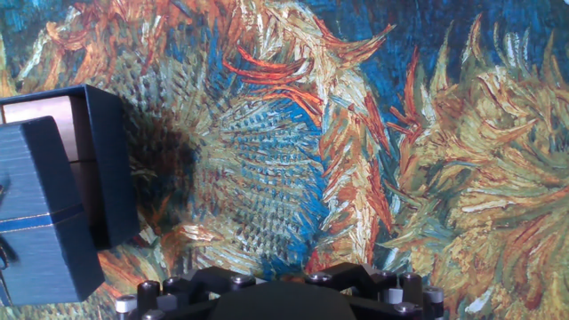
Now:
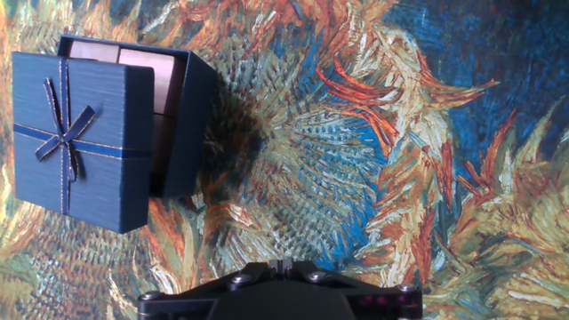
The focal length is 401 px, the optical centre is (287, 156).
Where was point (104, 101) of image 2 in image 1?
[8, 170]
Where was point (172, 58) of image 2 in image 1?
[66, 98]
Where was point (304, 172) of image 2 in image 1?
[247, 168]
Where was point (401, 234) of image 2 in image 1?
[355, 192]
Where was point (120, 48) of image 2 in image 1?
[2, 105]
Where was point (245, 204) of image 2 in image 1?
[200, 220]
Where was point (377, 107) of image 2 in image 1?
[295, 82]
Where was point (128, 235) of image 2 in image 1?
[87, 298]
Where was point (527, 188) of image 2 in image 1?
[449, 113]
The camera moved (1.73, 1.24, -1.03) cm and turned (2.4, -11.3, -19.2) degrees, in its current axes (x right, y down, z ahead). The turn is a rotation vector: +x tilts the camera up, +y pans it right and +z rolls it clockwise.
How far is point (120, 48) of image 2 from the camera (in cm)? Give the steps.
In image 1: (2, 105)
Lens distortion: small
With the camera's turn undone = (2, 105) rotated by (-2.4, 11.3, 19.2) degrees = (133, 57)
Parallax in x = 133 - 120 = 13 px
Pixels from centre = 133 - 287 = -154 px
Depth = (focal length · move right - pixels from centre · move ahead) / parallax = (401 · 1.73 - (-154) · (-1.03)) / 13 = (693.73 - 158.62) / 13 = 535.11 / 13 = 41.2 cm
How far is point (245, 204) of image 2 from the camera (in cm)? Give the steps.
In image 1: (200, 220)
Lens distortion: small
With the camera's turn undone = (200, 220) rotated by (-2.4, 11.3, 19.2) degrees = (260, 216)
Parallax in x = 260 - 245 = 15 px
Pixels from centre = 260 - 287 = -27 px
Depth = (focal length · move right - pixels from centre · move ahead) / parallax = (401 · 1.73 - (-27) · (-1.03)) / 15 = (693.73 - 27.81) / 15 = 665.92 / 15 = 44.4 cm
